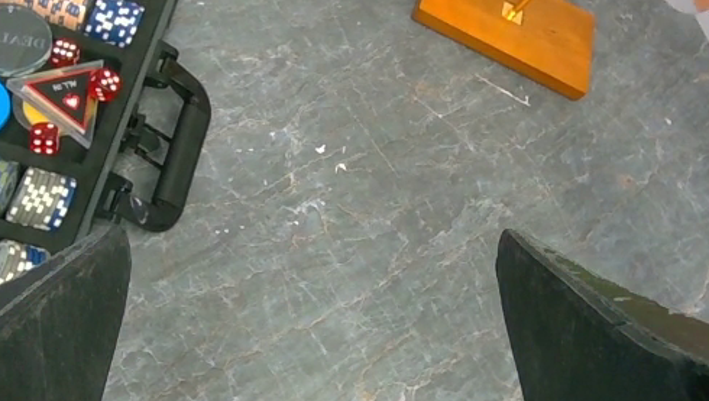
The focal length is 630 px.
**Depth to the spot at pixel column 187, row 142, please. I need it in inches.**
20

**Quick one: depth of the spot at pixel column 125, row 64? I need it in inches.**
18

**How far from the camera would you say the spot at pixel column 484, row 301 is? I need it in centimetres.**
58

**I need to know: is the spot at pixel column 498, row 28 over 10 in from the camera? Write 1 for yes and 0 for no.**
1

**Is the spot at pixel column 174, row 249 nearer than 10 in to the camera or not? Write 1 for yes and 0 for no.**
0

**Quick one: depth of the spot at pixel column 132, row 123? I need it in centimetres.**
47

